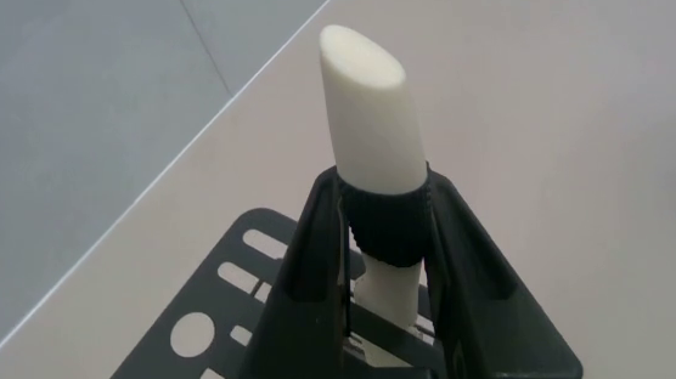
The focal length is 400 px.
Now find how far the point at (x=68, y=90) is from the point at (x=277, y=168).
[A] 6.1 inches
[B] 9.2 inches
B
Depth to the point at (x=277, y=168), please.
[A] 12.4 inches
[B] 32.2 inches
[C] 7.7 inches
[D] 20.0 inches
D
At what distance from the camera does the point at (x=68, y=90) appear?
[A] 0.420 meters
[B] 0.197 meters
A
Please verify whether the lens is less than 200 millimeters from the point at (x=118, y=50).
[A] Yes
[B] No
B
